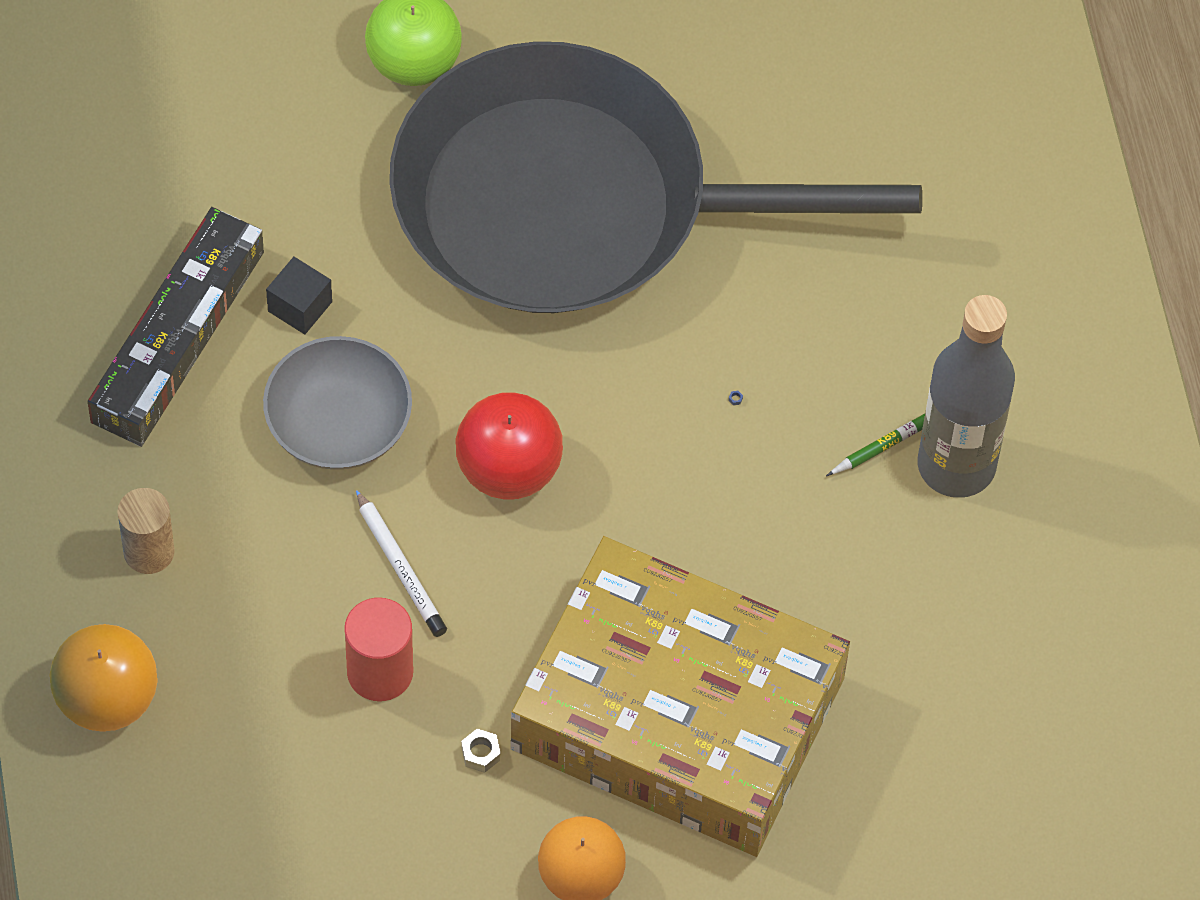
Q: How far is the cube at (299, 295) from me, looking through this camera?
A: I'd say 3.67 m.
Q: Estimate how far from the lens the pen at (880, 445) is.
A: 3.65 m or so.
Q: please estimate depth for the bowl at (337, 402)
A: 3.67 m, roughly.
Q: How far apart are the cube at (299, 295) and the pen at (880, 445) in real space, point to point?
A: It's about 0.45 m.
